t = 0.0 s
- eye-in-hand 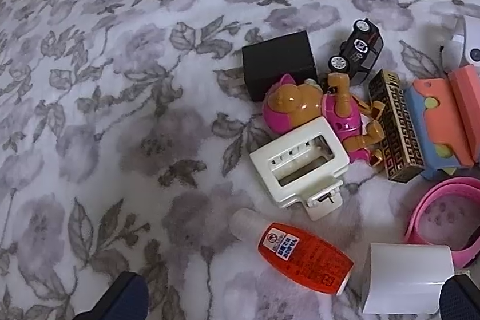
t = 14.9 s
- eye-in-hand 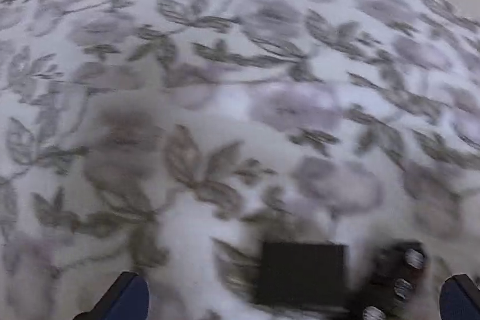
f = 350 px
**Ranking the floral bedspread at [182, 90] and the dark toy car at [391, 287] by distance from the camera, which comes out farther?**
the floral bedspread

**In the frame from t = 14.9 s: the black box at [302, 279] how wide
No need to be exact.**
2 inches

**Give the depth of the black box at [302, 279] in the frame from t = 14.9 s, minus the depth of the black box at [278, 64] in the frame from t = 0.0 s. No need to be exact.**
-2 inches

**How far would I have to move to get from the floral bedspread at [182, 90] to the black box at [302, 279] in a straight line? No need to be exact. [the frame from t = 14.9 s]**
7 inches

